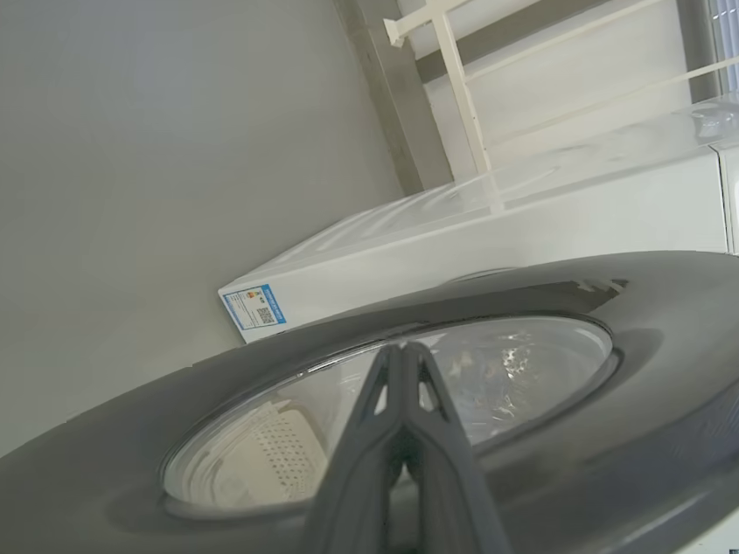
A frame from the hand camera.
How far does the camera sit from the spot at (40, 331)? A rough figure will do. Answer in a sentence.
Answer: The depth is 20 in.
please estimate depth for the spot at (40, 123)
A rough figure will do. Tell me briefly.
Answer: 22 in or so.
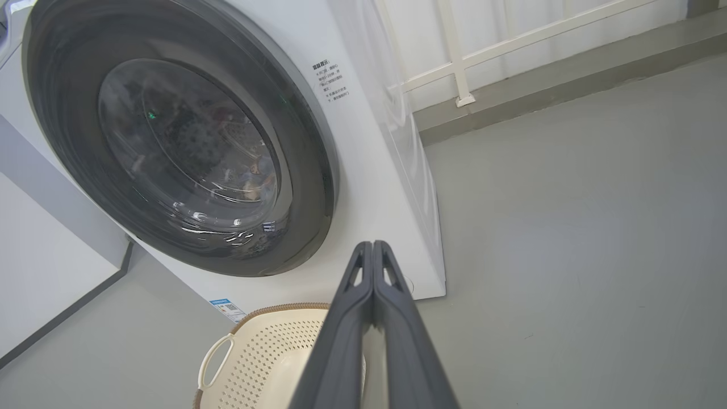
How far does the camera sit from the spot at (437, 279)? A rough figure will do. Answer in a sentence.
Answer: The depth is 19 in.
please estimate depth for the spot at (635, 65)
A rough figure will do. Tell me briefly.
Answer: 33 in or so.
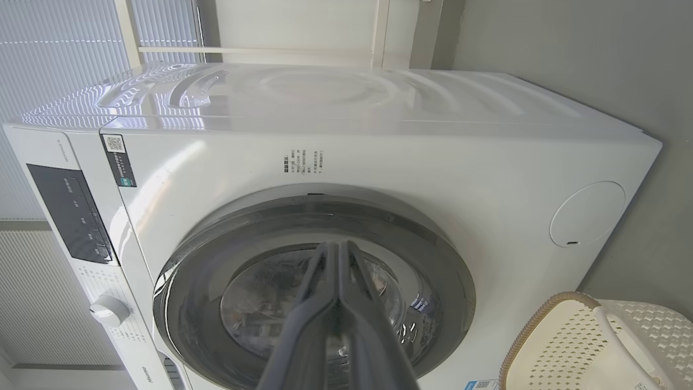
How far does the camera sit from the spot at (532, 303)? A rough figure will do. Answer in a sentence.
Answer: The depth is 21 in.
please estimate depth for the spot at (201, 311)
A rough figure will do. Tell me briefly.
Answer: 17 in or so.
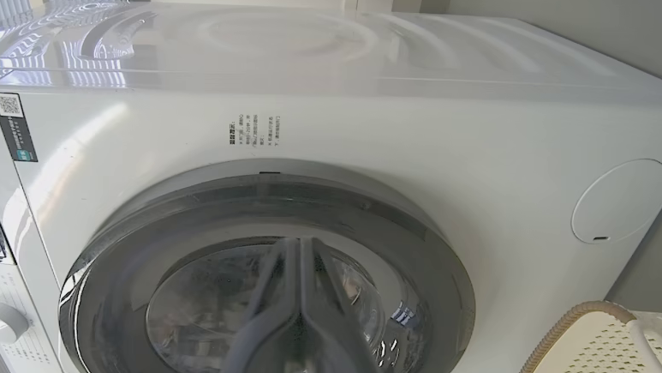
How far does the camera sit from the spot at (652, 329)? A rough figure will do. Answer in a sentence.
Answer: The depth is 14 in.
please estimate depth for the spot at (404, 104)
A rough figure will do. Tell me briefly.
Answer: 14 in or so.
